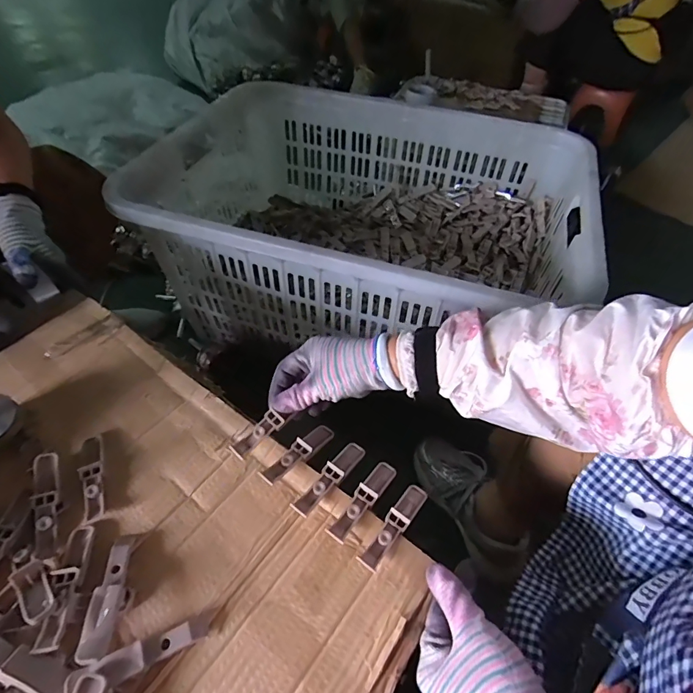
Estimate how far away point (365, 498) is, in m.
0.403
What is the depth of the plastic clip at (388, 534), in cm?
39.8
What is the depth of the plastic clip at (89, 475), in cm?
42.3
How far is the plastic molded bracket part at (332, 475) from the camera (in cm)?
42.7
